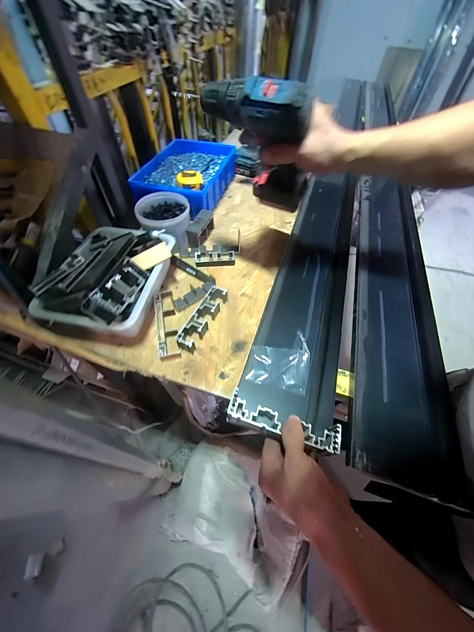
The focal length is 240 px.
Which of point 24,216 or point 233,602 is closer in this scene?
point 24,216

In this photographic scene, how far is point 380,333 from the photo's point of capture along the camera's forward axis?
47.3cm

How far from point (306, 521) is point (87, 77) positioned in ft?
3.051

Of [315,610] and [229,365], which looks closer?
[229,365]

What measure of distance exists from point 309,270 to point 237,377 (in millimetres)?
294

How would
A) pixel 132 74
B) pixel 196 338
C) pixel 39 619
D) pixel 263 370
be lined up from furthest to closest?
pixel 39 619 → pixel 132 74 → pixel 196 338 → pixel 263 370

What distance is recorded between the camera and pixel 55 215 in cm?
42.1

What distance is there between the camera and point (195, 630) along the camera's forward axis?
2.755 ft

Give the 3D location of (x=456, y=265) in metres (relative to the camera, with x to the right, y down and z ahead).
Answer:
(1.944, -0.444, 2.091)

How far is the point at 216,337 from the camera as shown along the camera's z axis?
435mm

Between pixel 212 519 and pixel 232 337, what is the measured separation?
754 mm

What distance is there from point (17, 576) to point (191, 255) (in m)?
1.394

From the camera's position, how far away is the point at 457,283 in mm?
1947

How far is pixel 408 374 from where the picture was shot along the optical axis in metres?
0.429

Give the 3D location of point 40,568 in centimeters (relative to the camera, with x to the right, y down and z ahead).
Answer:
(-72.8, 93.6, 87.5)

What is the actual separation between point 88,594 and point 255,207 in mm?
1471

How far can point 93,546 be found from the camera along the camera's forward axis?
3.023 feet

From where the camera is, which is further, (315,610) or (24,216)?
(315,610)

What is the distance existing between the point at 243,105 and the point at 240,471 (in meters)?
1.024

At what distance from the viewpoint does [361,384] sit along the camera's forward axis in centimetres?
38.6

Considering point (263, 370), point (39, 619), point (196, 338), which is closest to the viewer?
point (263, 370)

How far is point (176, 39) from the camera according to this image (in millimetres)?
819

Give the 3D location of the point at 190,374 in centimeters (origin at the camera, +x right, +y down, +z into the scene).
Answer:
(-7.8, 9.8, 39.1)
